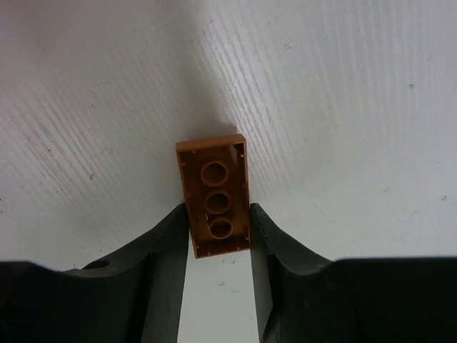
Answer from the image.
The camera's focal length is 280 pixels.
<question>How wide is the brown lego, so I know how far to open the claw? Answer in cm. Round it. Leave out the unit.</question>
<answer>3</answer>
